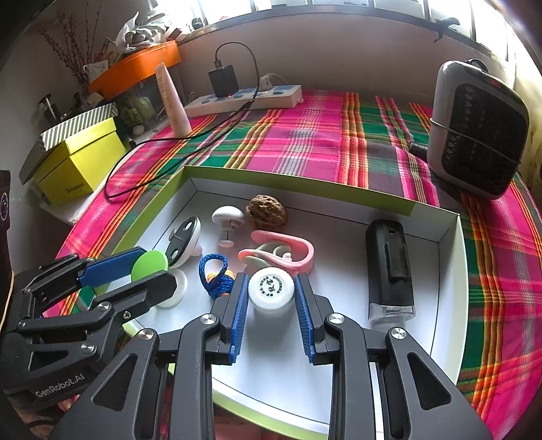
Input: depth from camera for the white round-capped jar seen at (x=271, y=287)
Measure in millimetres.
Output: 114 millimetres.
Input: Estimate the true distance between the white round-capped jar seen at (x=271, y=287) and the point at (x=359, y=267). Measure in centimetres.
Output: 6.2 centimetres.
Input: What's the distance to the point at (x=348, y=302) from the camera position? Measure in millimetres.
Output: 119 millimetres.
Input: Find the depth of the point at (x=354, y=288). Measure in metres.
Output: 0.123 metres.
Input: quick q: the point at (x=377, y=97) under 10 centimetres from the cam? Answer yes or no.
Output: No.
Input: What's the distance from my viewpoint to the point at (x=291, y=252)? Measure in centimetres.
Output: 13.2 centimetres.
